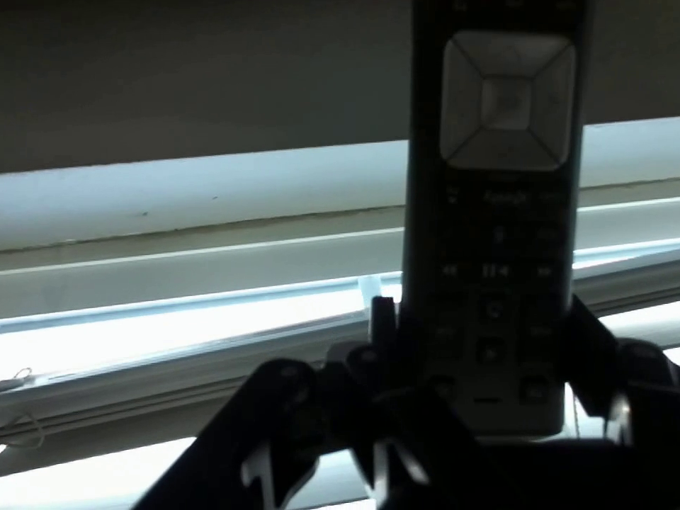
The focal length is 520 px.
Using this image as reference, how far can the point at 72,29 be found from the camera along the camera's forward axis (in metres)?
0.36

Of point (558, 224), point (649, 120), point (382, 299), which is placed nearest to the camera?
point (558, 224)

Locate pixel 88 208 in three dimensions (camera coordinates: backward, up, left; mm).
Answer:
(-342, 29, 158)

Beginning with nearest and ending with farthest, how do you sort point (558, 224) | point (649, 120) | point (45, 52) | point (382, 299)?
1. point (558, 224)
2. point (382, 299)
3. point (649, 120)
4. point (45, 52)

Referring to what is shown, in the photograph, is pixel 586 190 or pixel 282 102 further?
pixel 586 190

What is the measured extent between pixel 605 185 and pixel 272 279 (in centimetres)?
25.5

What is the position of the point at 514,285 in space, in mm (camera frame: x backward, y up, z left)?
(-137, -8, -47)

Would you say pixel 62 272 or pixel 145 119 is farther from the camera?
pixel 62 272

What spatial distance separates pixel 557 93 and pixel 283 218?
26.6cm

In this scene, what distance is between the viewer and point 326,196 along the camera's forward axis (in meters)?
0.36

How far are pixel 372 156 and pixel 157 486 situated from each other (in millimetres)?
265

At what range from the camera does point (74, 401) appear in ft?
0.85

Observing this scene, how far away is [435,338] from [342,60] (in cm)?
25.5

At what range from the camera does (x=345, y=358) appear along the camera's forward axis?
12.4cm

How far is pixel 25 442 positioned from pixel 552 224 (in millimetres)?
257

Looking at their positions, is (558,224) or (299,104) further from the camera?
(299,104)

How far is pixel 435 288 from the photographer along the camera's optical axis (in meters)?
0.14

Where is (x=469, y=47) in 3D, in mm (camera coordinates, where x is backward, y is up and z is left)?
(-128, 52, -32)

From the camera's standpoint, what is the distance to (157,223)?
365 mm

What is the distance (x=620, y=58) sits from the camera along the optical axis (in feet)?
1.12

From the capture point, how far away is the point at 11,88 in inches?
13.28

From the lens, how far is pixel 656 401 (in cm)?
9.3

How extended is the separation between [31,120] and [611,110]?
1.175 ft
